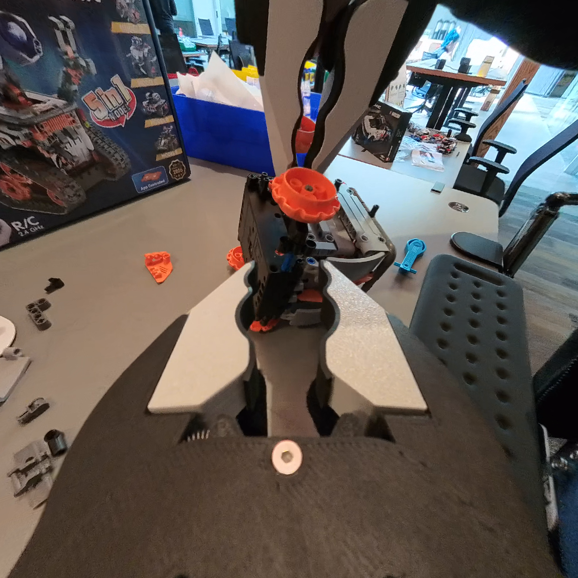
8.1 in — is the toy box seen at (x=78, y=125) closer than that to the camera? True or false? false
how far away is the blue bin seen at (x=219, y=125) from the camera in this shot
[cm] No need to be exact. 42 cm or so.
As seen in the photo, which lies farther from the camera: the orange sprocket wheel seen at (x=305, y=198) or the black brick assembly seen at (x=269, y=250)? My answer is the black brick assembly.
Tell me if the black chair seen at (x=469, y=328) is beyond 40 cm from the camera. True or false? false
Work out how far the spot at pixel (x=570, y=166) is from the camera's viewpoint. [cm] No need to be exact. Roughly 351 cm from the viewpoint.
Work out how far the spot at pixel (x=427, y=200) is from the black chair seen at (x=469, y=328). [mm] Approximately 306 mm.
